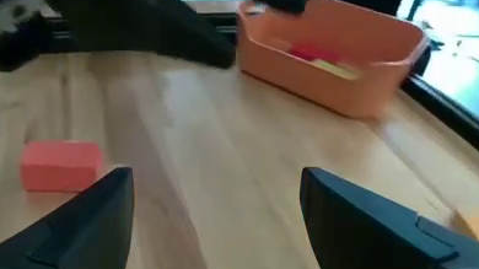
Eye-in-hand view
To set a cup down right next to the red block at (60,165), which side of the image should it go on, left or right?
left
Could the gripper sweep through the whole right half of the photo and hit the red block at (60,165)?
no
